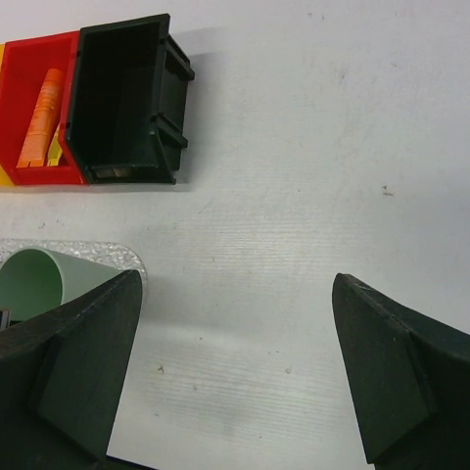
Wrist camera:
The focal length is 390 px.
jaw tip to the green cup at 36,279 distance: 323 mm.
